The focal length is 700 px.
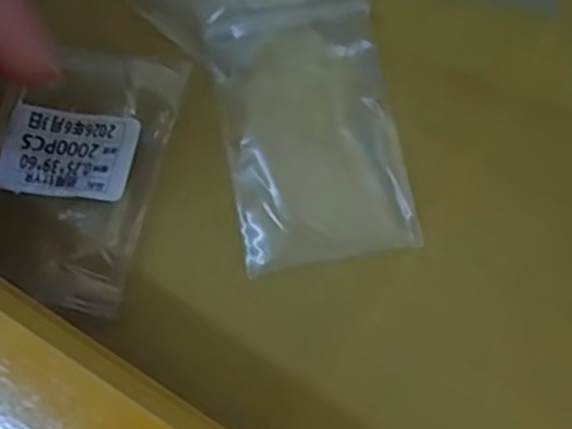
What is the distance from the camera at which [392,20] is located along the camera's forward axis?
16.0cm

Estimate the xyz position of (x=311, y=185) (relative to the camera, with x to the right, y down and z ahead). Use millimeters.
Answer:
(6, -6, 154)

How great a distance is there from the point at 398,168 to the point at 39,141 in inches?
3.16

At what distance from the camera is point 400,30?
160 mm

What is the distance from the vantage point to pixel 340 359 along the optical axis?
5.76 inches

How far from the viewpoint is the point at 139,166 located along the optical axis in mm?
152

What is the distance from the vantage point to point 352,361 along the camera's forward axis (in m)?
0.146

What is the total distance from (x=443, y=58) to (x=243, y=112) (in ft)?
0.157

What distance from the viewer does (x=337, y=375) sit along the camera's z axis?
14.6cm

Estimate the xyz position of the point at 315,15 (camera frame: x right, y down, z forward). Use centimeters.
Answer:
(0.7, -4.6, 15.9)

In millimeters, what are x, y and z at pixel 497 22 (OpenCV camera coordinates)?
(50, -46, 165)

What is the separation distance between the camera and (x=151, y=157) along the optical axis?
0.154m

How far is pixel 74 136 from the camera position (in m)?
0.156

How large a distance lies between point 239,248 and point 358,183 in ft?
0.099

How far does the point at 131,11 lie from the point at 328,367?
9.5 cm

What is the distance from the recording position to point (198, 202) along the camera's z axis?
15.2 centimetres

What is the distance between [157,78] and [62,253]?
1.79 inches
